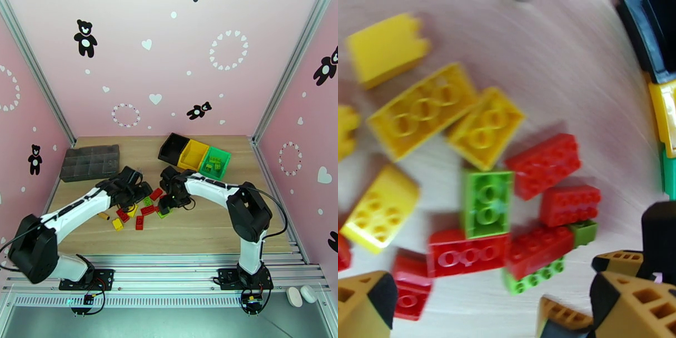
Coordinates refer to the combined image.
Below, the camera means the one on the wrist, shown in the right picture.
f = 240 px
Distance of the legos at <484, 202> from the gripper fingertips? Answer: My estimate: 7.7 cm.
